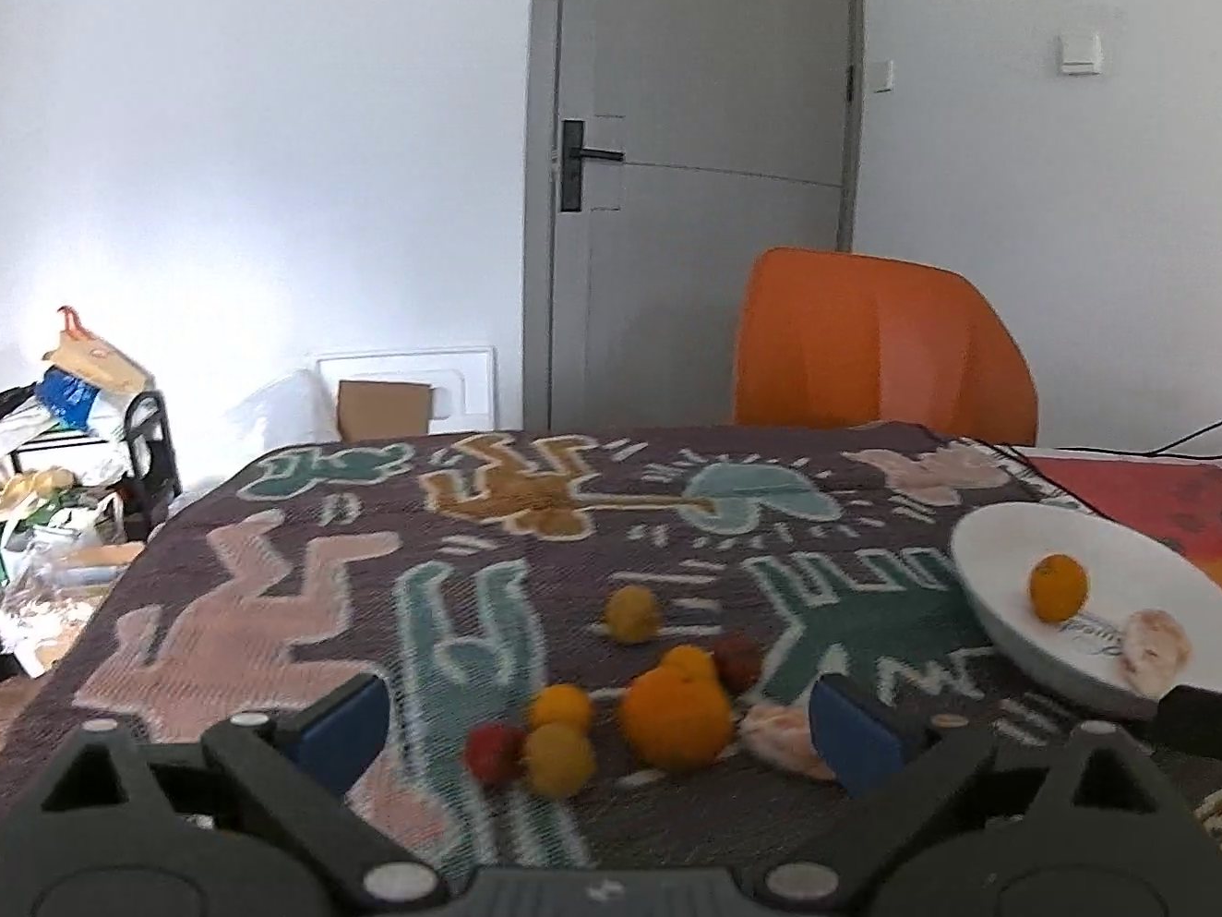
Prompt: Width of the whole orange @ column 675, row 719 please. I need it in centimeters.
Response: 4.4 cm

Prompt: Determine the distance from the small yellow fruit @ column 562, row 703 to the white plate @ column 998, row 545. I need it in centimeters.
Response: 28.2 cm

